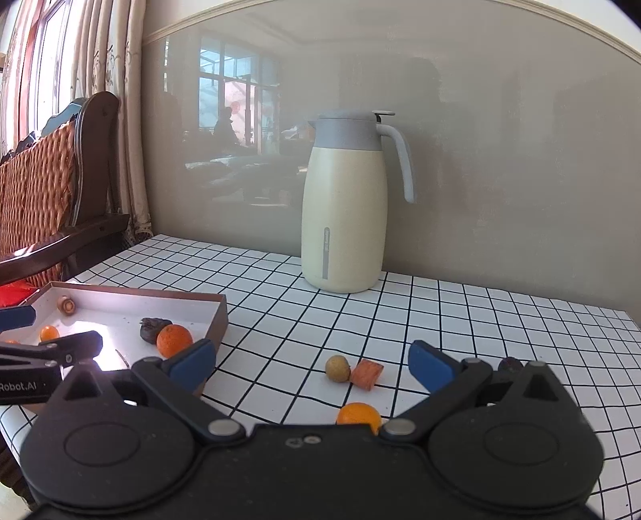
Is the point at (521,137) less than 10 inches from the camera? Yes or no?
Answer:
No
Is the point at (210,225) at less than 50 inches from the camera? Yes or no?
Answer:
Yes
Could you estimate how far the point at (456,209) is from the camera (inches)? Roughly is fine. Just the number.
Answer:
18
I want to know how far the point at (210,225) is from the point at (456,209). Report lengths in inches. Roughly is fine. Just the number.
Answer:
21
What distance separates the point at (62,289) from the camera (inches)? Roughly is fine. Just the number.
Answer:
14
